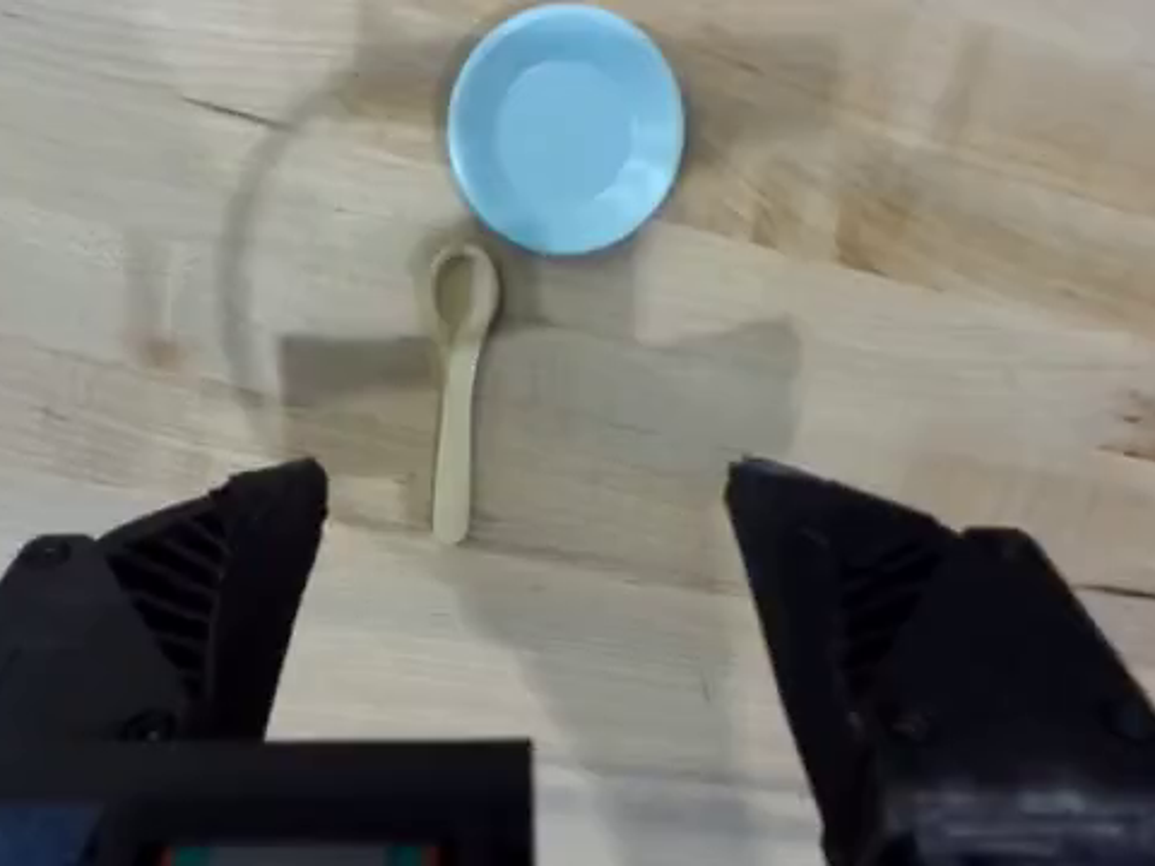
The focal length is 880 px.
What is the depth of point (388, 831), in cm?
9.7
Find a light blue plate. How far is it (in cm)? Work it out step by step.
Position in the image: (564, 99)
Opposite edges: (448, 129), (682, 129)
Span in pixels = 682 − 448 = 234 px
Real span ≈ 7.8 cm
Distance from the camera = focal length × real span / span in pixels = 880 × 7.8 / 234 = 29.3 cm
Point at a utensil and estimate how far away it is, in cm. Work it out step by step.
Position in the image: (463, 299)
Opposite edges: (433, 513), (469, 244)
Span in pixels = √((469 − 433)² + (513 − 244)²) = 271 px
Real span ≈ 10.0 cm
Distance from the camera = focal length × real span / span in pixels = 880 × 10.0 / 271 = 32.5 cm
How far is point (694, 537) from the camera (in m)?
0.349
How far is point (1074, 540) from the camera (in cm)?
36.9
